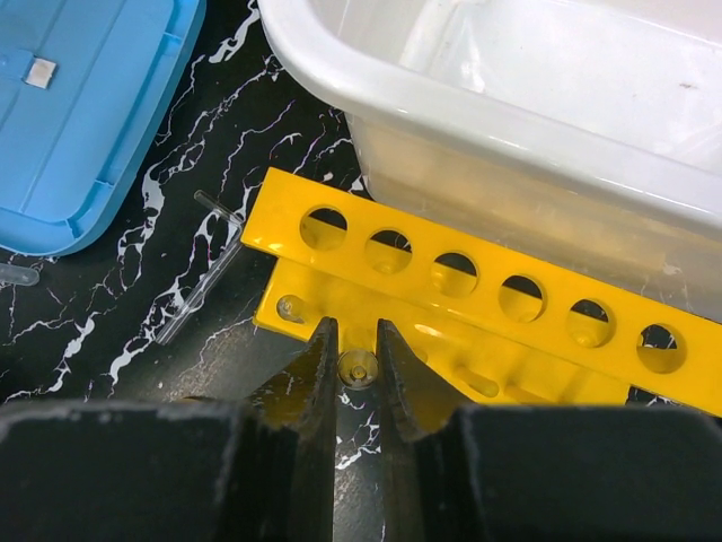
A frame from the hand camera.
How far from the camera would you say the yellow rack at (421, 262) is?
0.199 m.
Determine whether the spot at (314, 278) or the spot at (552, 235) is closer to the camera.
The spot at (552, 235).
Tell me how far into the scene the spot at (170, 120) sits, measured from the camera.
0.310 m.
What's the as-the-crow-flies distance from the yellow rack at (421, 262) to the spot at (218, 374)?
0.163 m.
